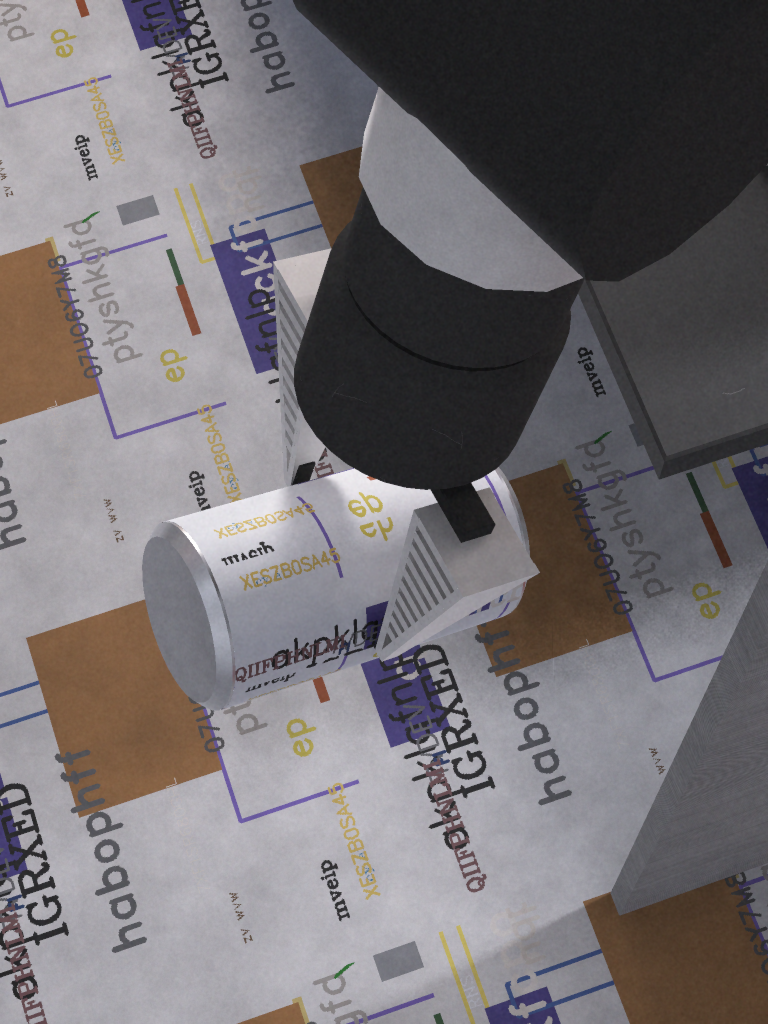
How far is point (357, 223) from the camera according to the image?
21.93 inches

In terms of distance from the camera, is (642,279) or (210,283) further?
(210,283)

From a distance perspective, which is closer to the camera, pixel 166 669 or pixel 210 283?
pixel 166 669

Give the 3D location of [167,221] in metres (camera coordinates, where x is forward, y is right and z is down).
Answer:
(1.936, -0.207, -0.277)

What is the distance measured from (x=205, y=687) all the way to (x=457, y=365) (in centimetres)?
17.0

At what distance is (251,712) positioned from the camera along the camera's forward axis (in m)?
1.752

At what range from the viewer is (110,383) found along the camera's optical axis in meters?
1.872

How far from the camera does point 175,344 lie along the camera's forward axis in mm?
1887

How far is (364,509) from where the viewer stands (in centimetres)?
68.2

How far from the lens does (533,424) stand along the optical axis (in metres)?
1.853

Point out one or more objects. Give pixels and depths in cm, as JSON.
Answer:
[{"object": "can", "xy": [289, 583], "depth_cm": 66.2}]

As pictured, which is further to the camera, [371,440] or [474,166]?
[371,440]

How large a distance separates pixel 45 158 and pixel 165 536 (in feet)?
4.471

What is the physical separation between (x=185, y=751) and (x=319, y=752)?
0.377ft

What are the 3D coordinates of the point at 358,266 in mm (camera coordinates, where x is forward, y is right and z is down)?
(558, -7, -68)

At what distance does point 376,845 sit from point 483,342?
1202 millimetres

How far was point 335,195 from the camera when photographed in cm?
194.5

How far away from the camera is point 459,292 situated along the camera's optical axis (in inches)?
21.10
